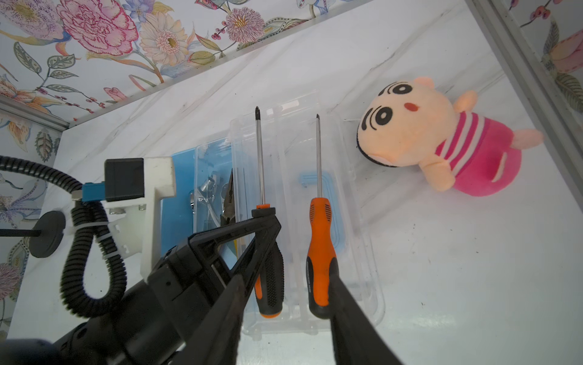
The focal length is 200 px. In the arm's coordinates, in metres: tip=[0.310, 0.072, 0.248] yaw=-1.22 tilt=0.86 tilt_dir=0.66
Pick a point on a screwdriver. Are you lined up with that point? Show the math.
Screwdriver: at (320, 261)
Where the gripper would land if lowered vertically: (318, 270)
Offset right in the picture ~ 0.002 m
Offset up in the picture ~ 0.007 m
Picture right, in the arm's axes = (cos(yaw), sin(yaw)) = (cos(-1.22), sin(-1.22)) = (0.344, -0.939)
Picture up, in the arm's axes = (-sin(yaw), cos(yaw)) = (0.939, 0.344)
Move = offset right * picture right + offset up * picture up = 0.002 * (0.344, -0.939) + 0.007 * (0.939, 0.344) = (0.007, 0.001) m
Target = tip + move = (0.310, 0.072) + (0.007, 0.001) = (0.317, 0.073) m
Length of the move = sqrt(0.007**2 + 0.001**2) = 0.007 m
Lined up (within 0.02 m)? 0.007 < 0.02, so yes
